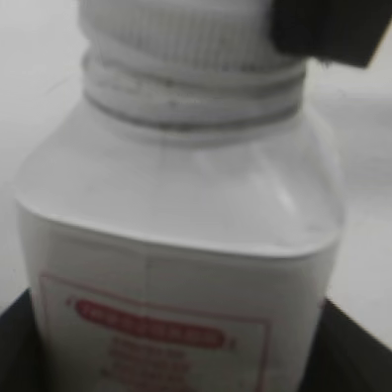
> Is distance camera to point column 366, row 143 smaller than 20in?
Yes.
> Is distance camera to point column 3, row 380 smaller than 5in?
Yes.
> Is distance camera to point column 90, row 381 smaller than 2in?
No.
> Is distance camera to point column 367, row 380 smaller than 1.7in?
No.
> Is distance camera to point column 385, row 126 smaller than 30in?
Yes.
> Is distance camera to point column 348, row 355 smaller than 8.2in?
Yes.
